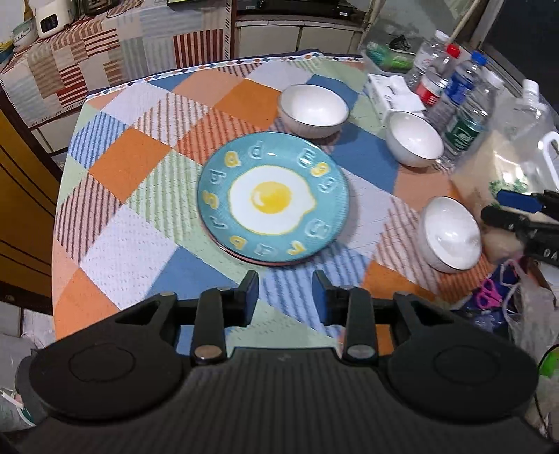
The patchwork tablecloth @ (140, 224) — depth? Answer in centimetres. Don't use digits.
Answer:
Thirty-four centimetres
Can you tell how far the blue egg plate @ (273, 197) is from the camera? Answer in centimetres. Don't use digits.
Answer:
Thirty-six centimetres
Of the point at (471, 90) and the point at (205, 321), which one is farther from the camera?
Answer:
The point at (471, 90)
